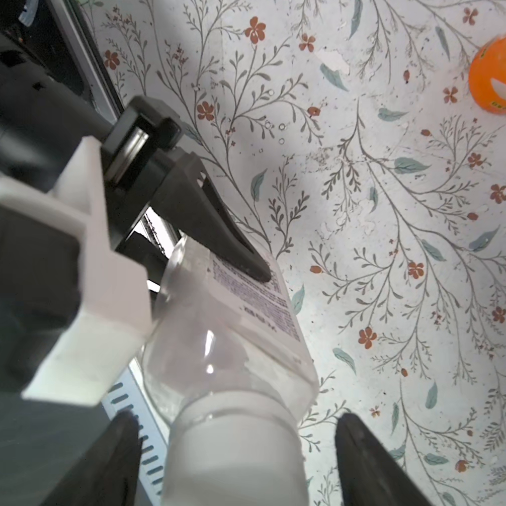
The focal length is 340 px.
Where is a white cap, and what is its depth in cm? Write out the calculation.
Position in the image: (236, 488)
Opposite edges: (165, 470), (304, 470)
Apparent size = 304 - 165 = 139 px
Real size ~ 3.6 cm
Distance from the camera = focal length * real size / apparent size = 340 * 3.6 / 139 = 8.8 cm
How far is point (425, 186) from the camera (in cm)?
30.4
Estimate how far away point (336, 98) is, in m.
0.30
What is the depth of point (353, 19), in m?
0.29
